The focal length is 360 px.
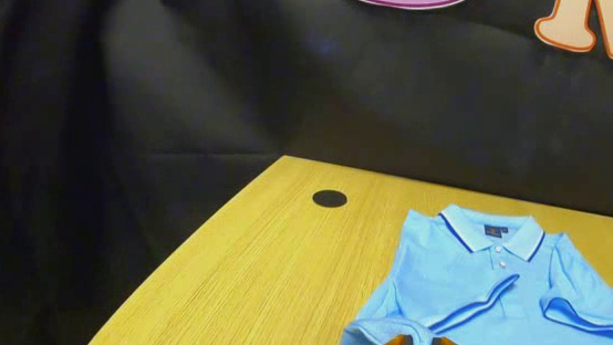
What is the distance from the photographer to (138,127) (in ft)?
2.172

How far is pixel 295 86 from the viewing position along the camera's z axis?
23.65 inches

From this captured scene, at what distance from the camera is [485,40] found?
1.524 feet

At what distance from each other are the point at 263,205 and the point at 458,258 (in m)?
0.279

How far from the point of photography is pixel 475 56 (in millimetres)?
481

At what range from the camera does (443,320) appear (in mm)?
290

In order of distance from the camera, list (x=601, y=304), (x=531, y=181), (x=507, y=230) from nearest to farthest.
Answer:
(x=601, y=304) < (x=507, y=230) < (x=531, y=181)

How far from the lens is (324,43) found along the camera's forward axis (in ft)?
1.824

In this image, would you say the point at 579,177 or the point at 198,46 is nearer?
the point at 579,177

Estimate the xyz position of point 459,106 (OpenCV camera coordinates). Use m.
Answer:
(0.238, -0.125, 0.521)

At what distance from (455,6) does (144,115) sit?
595 mm

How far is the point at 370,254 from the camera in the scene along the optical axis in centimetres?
40.5

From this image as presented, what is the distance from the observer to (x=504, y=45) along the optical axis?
45.7 cm

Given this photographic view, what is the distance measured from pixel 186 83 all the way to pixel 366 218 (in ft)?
1.426

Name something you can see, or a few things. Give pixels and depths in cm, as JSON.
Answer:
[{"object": "desk", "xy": [219, 325], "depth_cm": 29.8}]

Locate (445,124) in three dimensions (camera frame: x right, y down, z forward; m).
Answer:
(0.222, -0.093, 0.541)

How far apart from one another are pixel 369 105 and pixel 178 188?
0.418m

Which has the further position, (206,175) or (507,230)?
(206,175)
